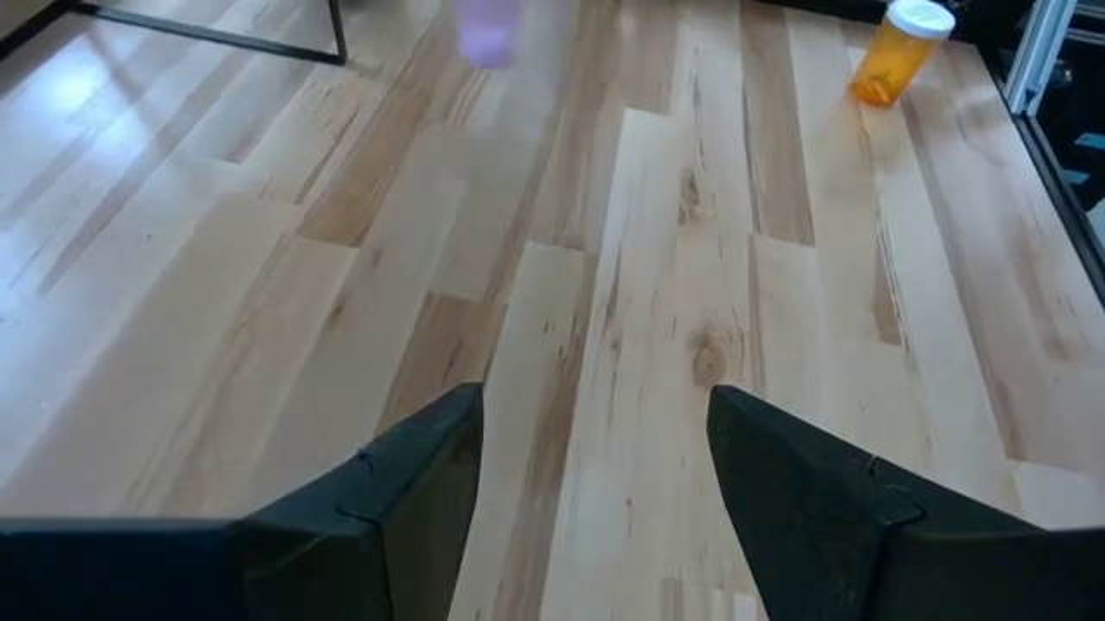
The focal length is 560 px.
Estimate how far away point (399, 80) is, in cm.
40.3
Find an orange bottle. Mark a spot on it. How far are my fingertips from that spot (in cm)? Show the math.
Where the fingertips would meet: pixel (608, 413), depth ≈ 11.0 cm
Orange bottle: pixel (884, 71), depth ≈ 43.2 cm
Forward = object depth − fingertip depth = 43.2 − 11.0 = 32.2 cm
Right of the fingertips ≈ 24.6 cm
Down from the fingertips ≈ -21.0 cm
Straight-line distance = √(forward² + right² + down²) = √(32.2² + 24.6² + (-21.0)²) = 45.6 cm
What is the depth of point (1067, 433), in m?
0.298
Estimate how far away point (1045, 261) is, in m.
0.369
